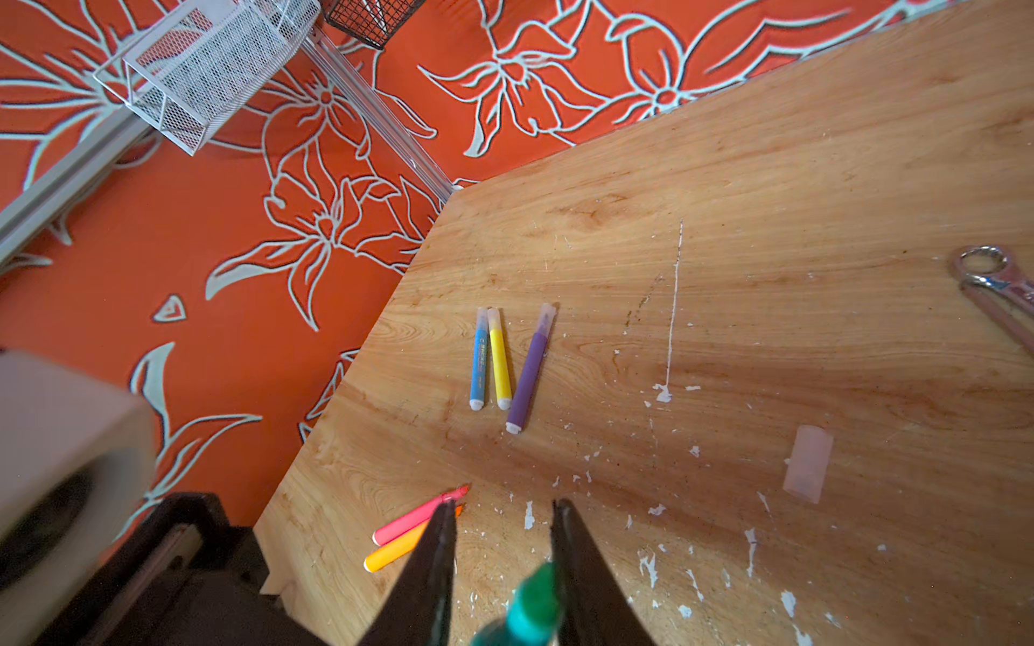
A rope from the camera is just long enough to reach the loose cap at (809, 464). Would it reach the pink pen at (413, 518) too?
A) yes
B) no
B
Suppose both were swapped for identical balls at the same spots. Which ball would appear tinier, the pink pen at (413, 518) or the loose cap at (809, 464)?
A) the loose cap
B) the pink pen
B
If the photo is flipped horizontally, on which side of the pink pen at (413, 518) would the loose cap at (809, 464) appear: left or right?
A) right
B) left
B
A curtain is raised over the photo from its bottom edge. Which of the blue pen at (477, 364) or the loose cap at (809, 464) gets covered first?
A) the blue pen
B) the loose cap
B
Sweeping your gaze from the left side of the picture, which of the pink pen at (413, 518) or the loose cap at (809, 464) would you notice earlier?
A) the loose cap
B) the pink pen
B
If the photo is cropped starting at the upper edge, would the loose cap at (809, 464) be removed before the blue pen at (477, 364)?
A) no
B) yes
A
